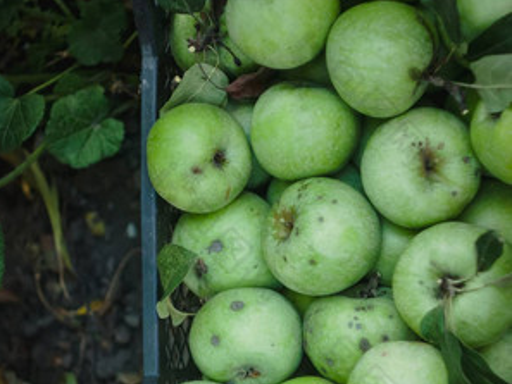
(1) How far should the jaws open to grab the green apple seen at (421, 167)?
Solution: approximately 7.4 cm
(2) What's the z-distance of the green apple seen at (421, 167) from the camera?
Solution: approximately 81.9 cm
